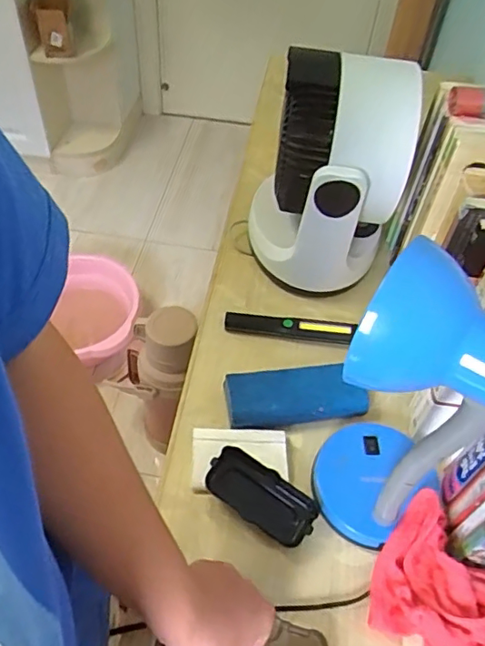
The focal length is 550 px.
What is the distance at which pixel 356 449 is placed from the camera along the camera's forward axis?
0.578m

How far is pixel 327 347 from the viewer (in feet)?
2.221

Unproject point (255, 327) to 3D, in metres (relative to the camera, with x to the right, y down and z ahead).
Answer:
(0.016, 0.006, 0.691)

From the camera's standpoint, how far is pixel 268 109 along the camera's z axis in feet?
3.441

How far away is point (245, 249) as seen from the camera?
0.811 m

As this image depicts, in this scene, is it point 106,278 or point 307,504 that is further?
point 106,278

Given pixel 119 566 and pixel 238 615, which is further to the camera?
pixel 238 615

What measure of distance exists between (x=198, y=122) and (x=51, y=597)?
215.2cm

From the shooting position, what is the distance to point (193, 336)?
105.5 cm

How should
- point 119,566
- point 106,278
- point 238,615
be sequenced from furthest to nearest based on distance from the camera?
point 106,278
point 238,615
point 119,566

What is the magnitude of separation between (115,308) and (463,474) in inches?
43.21

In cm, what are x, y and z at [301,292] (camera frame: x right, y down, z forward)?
(7.9, -4.1, 73.3)

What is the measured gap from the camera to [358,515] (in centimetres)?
53.8

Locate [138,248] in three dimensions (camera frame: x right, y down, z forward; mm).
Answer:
(-366, -264, 1911)

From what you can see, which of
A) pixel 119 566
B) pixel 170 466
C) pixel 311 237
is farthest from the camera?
pixel 311 237

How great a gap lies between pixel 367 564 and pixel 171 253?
1434mm

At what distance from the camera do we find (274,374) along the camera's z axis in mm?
626

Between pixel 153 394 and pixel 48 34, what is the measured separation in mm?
1245

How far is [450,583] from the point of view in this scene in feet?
1.557

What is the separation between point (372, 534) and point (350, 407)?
0.456ft

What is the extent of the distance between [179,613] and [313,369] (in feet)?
1.055

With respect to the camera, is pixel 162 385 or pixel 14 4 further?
pixel 14 4

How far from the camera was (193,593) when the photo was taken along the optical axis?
1.239ft
